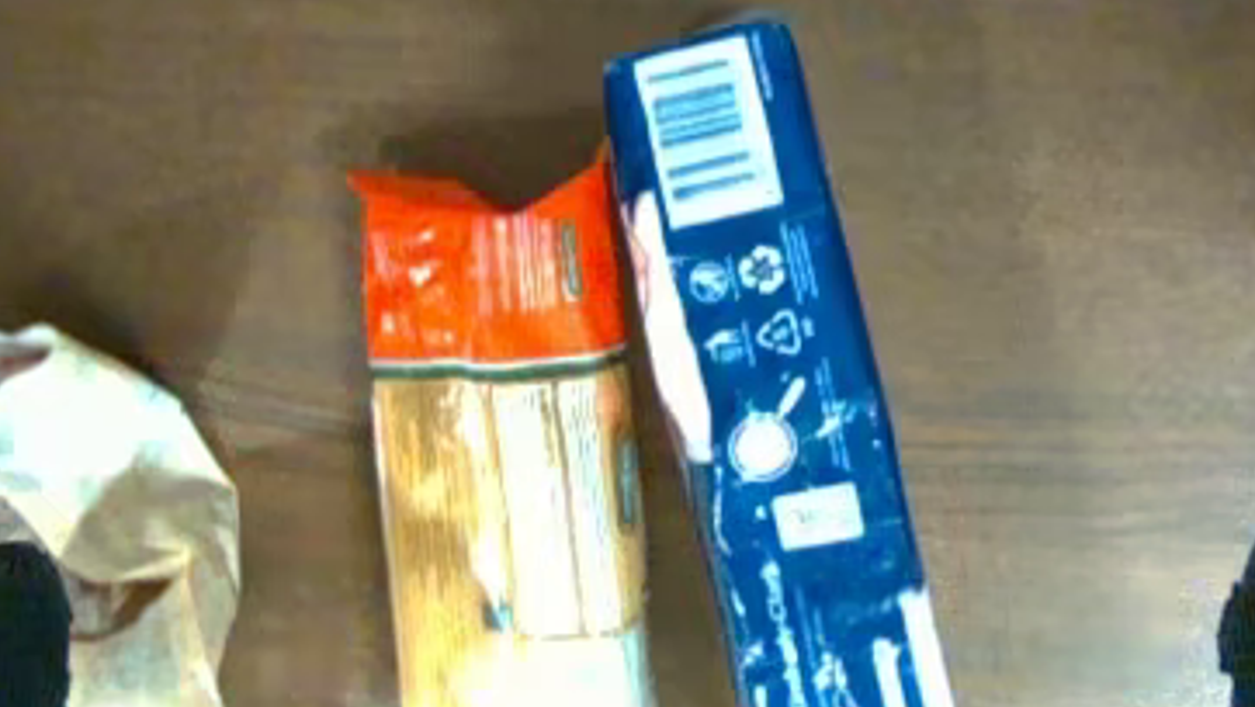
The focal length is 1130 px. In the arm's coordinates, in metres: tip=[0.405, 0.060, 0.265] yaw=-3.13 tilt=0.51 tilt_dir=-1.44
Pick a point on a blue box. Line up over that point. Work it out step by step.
Blue box: at (754, 310)
Going straight down, the gripper lands at: (729, 374)
Offset right in the image ≈ 0.006 m
Offset up in the image ≈ 0.017 m
Image right, in the arm's axes = (cos(yaw), sin(yaw)) = (cos(-3.13), sin(-3.13)) = (-1.000, -0.012)
Image up, in the arm's axes = (-sin(yaw), cos(yaw)) = (0.012, -1.000)
Move = offset right × image right + offset up × image up = 0.006 × (-1.000, -0.012) + 0.017 × (0.012, -1.000) = (-0.006, -0.017) m
Target = tip + move = (0.405, 0.060) + (-0.006, -0.017) = (0.399, 0.043) m
Length of the move = √((-0.006)² + (-0.017)²) = 0.018 m
Already lined up (within 0.02 m)? 0.018 < 0.02, so yes
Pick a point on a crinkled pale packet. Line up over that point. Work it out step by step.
Crinkled pale packet: at (60, 459)
Going straight down, the gripper lands at: (729, 374)
Offset right in the image ≈ -0.205 m
Offset up in the image ≈ -0.034 m
Image right, in the arm's axes = (cos(yaw), sin(yaw)) = (cos(-3.13), sin(-3.13)) = (-1.000, -0.012)
Image up, in the arm's axes = (-sin(yaw), cos(yaw)) = (0.012, -1.000)
Move = offset right × image right + offset up × image up = -0.205 × (-1.000, -0.012) + (-0.034) × (0.012, -1.000) = (0.205, 0.036) m
Target = tip + move = (0.405, 0.060) + (0.205, 0.036) = (0.610, 0.096) m
Length of the move = √(0.205² + 0.036²) = 0.208 m
Already lined up (within 0.02 m)? 0.208 ≥ 0.02, so no
